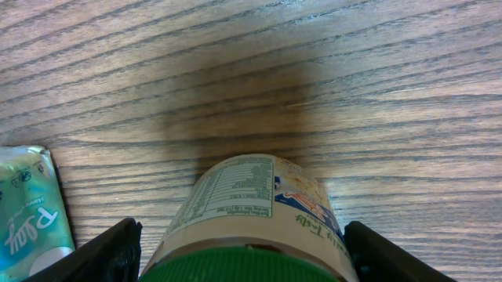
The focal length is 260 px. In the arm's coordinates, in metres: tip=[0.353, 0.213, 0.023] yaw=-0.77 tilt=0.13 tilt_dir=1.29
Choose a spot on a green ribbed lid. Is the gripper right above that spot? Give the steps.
Green ribbed lid: at (232, 265)
Going straight down, the gripper lands at: (252, 193)
Error right in the picture ≈ -0.001 m
Error up in the picture ≈ 0.021 m, after correcting for the viewing angle (in raw pixels, the point is below the landing spot)
Picture right, in the arm's axes = (cos(yaw), sin(yaw)) = (cos(-0.77), sin(-0.77)) = (0.718, -0.696)
Picture up, in the arm's axes = (-sin(yaw), cos(yaw)) = (0.696, 0.718)
Move = error right × picture right + error up × picture up = -0.001 × (0.718, -0.696) + 0.021 × (0.696, 0.718) = (0.014, 0.016) m
Target = tip + move = (0.353, 0.213) + (0.014, 0.016) = (0.367, 0.229) m
Distance to move = √(0.014² + 0.016²) = 0.021 m
Lined up (within 0.02 m)? 0.021 ≥ 0.02, so no
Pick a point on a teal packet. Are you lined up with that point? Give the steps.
Teal packet: at (35, 235)
Going straight down, the gripper lands at: (252, 193)
Error right in the picture ≈ -0.100 m
Error up in the picture ≈ -0.016 m
Picture right, in the arm's axes = (cos(yaw), sin(yaw)) = (cos(-0.77), sin(-0.77)) = (0.718, -0.696)
Picture up, in the arm's axes = (-sin(yaw), cos(yaw)) = (0.696, 0.718)
Move = error right × picture right + error up × picture up = -0.100 × (0.718, -0.696) + (-0.016) × (0.696, 0.718) = (-0.083, 0.058) m
Target = tip + move = (0.353, 0.213) + (-0.083, 0.058) = (0.270, 0.271) m
Distance to move = √((-0.083)² + 0.058²) = 0.101 m
Lined up (within 0.02 m)? 0.101 ≥ 0.02, so no
